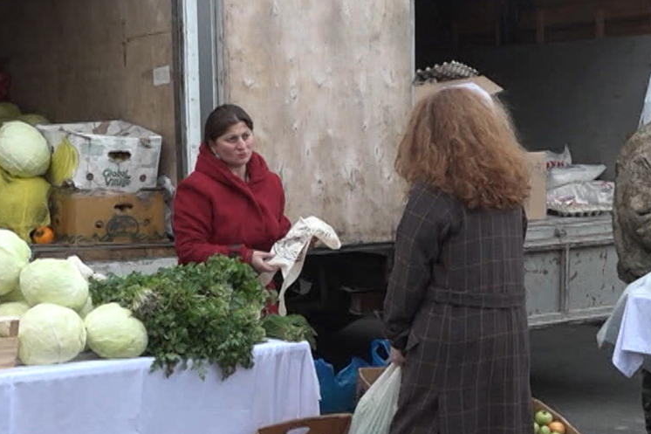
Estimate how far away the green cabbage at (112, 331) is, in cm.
470.7
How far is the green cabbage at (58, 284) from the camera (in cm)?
485.2
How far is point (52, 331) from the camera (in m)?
4.562
